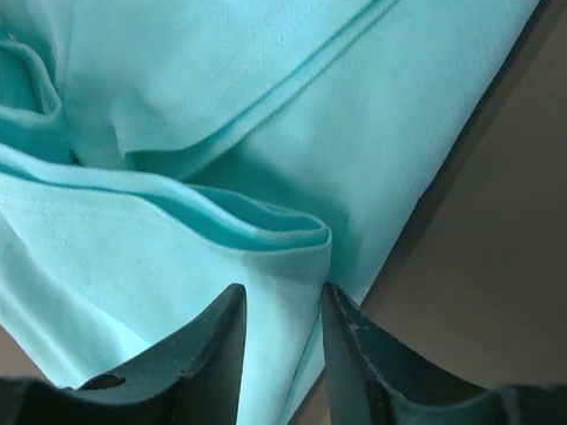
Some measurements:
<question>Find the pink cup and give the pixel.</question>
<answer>not in frame</answer>
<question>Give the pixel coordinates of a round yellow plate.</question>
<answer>can't see any round yellow plate</answer>
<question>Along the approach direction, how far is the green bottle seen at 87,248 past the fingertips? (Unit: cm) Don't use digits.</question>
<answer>not found</answer>
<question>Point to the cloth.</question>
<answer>214,53</answer>
